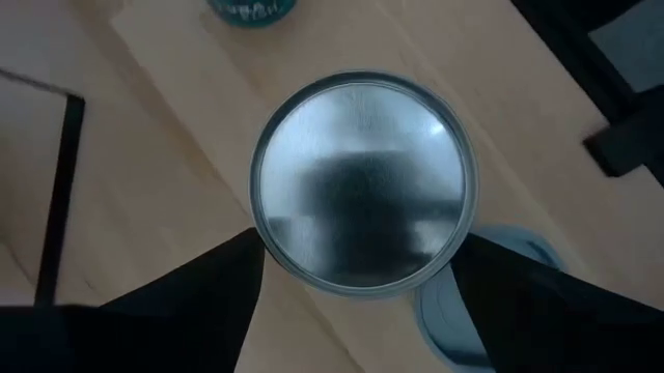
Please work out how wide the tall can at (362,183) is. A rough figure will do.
63 mm

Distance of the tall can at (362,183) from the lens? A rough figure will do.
93 mm

